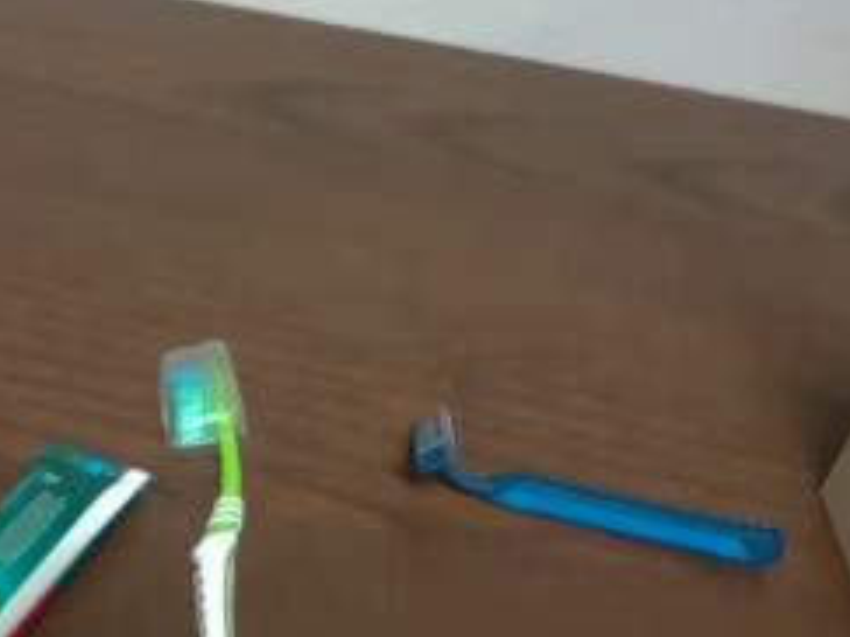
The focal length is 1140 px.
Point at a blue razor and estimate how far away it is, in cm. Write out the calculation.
Position in the image: (732, 540)
Edge pixels: (414, 435), (772, 566)
Size in the image = sqrt((772 - 414)^2 + (566 - 435)^2) = 381 px
True size ≈ 11.1 cm
Distance = focal length * true size / size in the image = 1140 * 11.1 / 381 = 33.2 cm
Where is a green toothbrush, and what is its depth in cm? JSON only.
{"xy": [204, 418], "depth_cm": 33.4}
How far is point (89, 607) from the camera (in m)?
0.285
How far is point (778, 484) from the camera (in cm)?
36.8
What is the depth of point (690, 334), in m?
0.433
